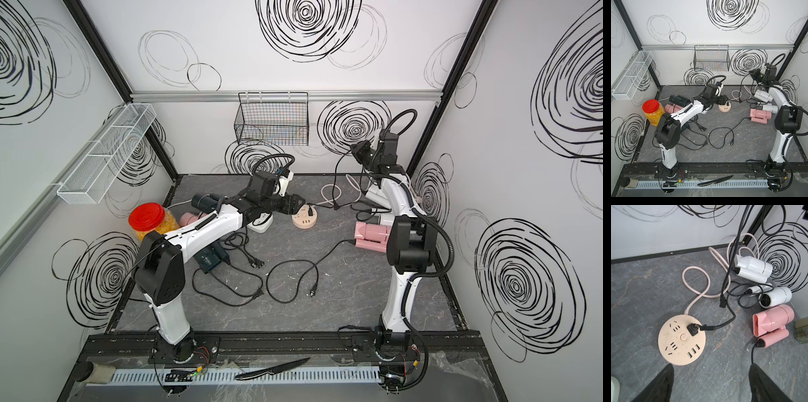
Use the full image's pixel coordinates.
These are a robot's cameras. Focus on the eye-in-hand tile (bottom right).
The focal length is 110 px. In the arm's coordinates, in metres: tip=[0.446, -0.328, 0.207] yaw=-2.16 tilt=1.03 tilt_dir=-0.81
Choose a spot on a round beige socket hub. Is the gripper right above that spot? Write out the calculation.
Round beige socket hub: pixel (682, 341)
Where the gripper would land: (683, 370)
Offset right in the picture ≈ -0.013 m
Offset up in the picture ≈ 0.055 m
Picture right, in the arm's axes = (cos(yaw), sin(yaw)) = (cos(-2.16), sin(-2.16)) = (-0.556, -0.831)
Picture up, in the arm's axes = (-sin(yaw), cos(yaw)) = (0.831, -0.556)
Move = offset right · picture right + offset up · picture up = -0.013 · (-0.556, -0.831) + 0.055 · (0.831, -0.556) = (0.053, -0.020) m
Goal = tip + move = (0.446, -0.328) + (0.053, -0.020) = (0.499, -0.348) m
Distance to move = √(0.053² + (-0.020)²) = 0.057 m
Lined up (within 0.02 m)? 0.057 ≥ 0.02, so no
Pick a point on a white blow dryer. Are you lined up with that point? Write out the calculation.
White blow dryer: pixel (752, 269)
Where the gripper would land: (683, 370)
Offset right in the picture ≈ 0.225 m
Offset up in the picture ≈ 0.332 m
Picture right, in the arm's axes = (cos(yaw), sin(yaw)) = (cos(-2.16), sin(-2.16)) = (-0.556, -0.831)
Picture up, in the arm's axes = (-sin(yaw), cos(yaw)) = (0.831, -0.556)
Move = offset right · picture right + offset up · picture up = 0.225 · (-0.556, -0.831) + 0.332 · (0.831, -0.556) = (0.151, -0.372) m
Goal = tip + move = (0.446, -0.328) + (0.151, -0.372) = (0.597, -0.700) m
Distance to move = √(0.151² + (-0.372)²) = 0.401 m
Lined up (within 0.02 m)? 0.401 ≥ 0.02, so no
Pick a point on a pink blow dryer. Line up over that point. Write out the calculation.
Pink blow dryer: pixel (772, 322)
Where the gripper would land: (683, 370)
Offset right in the picture ≈ 0.249 m
Offset up in the picture ≈ 0.119 m
Picture right, in the arm's axes = (cos(yaw), sin(yaw)) = (cos(-2.16), sin(-2.16)) = (-0.556, -0.831)
Picture up, in the arm's axes = (-sin(yaw), cos(yaw)) = (0.831, -0.556)
Move = offset right · picture right + offset up · picture up = 0.249 · (-0.556, -0.831) + 0.119 · (0.831, -0.556) = (-0.040, -0.273) m
Goal = tip + move = (0.446, -0.328) + (-0.040, -0.273) = (0.406, -0.601) m
Distance to move = √((-0.040)² + (-0.273)²) = 0.276 m
Lined up to begin with (within 0.02 m)? 0.276 ≥ 0.02, so no
